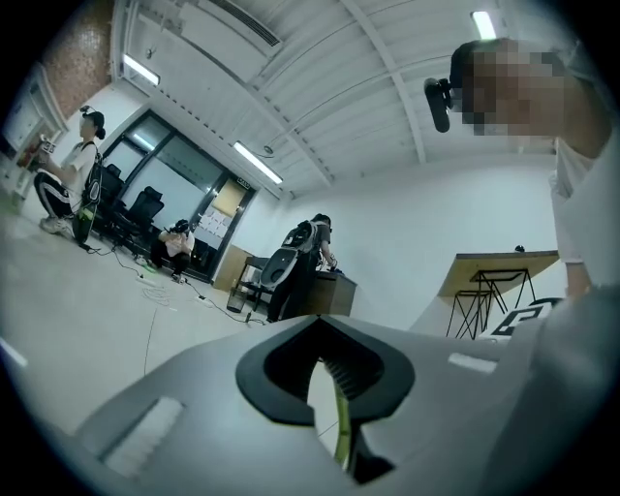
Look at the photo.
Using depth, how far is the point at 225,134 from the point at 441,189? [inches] 161.3 inches.
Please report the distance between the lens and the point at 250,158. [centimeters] 239.2 centimeters.
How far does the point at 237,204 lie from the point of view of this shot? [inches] 129.7 inches.
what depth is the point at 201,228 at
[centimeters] 266.9 centimeters.
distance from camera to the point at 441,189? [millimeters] 1522 millimeters.
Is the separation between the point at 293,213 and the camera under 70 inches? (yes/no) No.
